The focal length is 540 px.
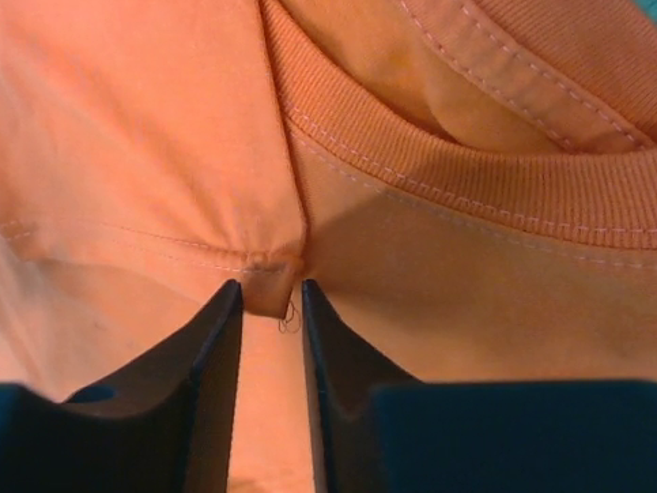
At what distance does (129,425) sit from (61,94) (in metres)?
0.150

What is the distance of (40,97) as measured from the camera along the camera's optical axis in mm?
174

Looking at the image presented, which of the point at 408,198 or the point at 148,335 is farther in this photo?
the point at 148,335

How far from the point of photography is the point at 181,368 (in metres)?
0.086

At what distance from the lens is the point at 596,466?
3.2cm

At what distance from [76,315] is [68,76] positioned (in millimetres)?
126

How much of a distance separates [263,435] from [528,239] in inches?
5.59

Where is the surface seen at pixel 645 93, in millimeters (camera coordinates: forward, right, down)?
(97, 56, -27)

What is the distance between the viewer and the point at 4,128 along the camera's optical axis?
195 mm

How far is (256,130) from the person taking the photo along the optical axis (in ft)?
0.452

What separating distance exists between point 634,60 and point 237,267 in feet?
0.354

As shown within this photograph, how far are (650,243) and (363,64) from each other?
0.067 m

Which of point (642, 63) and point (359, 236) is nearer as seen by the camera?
point (642, 63)

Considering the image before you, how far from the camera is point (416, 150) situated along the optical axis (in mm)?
120

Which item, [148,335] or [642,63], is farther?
[148,335]

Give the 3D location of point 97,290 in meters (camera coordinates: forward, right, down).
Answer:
(0.226, -0.100, 0.019)

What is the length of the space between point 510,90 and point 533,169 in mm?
17

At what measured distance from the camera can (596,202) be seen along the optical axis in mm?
105

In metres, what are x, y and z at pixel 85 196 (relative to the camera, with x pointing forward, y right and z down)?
(0.189, -0.089, -0.018)

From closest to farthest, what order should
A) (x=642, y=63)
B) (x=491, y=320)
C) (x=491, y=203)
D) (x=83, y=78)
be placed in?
1. (x=642, y=63)
2. (x=491, y=203)
3. (x=491, y=320)
4. (x=83, y=78)

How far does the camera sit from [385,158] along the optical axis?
0.414ft

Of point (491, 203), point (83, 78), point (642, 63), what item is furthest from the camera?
point (83, 78)

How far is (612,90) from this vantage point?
0.099m
